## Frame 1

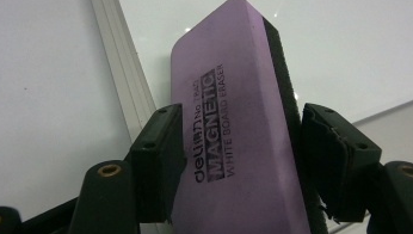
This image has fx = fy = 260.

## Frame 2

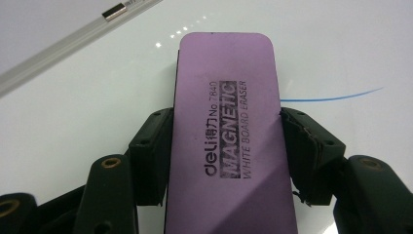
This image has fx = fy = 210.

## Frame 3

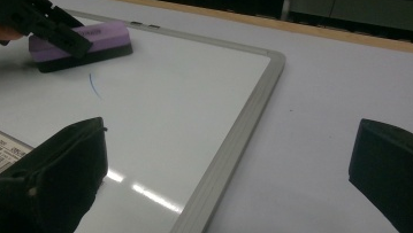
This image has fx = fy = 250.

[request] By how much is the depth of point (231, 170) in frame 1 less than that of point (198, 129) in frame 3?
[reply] 5 in
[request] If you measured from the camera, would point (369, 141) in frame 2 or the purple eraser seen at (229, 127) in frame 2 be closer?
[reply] the purple eraser seen at (229, 127) in frame 2
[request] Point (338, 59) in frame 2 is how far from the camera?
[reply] 6 in
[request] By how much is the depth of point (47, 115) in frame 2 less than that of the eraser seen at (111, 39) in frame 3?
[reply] 6 in
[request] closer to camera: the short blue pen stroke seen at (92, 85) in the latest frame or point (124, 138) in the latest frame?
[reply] point (124, 138) in the latest frame
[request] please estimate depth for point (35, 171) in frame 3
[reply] 2 in
